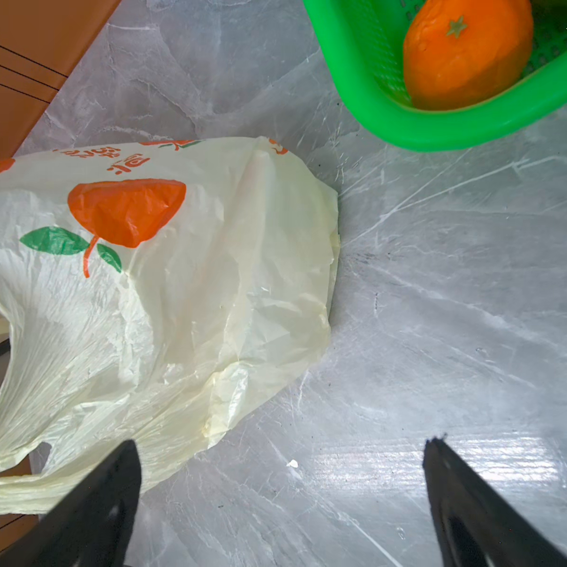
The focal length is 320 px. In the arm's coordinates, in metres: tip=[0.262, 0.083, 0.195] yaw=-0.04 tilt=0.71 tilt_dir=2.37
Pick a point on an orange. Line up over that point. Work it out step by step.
Orange: pixel (467, 46)
Going straight down, the gripper lands at: (409, 339)
Offset right in the image ≈ 0.042 m
Offset up in the image ≈ 0.166 m
Image right, in the arm's axes = (cos(yaw), sin(yaw)) = (cos(-0.04), sin(-0.04)) = (0.999, -0.040)
Image up, in the arm's axes = (-sin(yaw), cos(yaw)) = (0.040, 0.999)
Move = offset right * image right + offset up * image up = 0.042 * (0.999, -0.040) + 0.166 * (0.040, 0.999) = (0.049, 0.164) m
New position = tip + move = (0.262, 0.083) + (0.049, 0.164) = (0.311, 0.247) m
Length of the move = sqrt(0.049^2 + 0.164^2) = 0.171 m
Lined up before moving (within 0.02 m)? 0.171 >= 0.02, so no
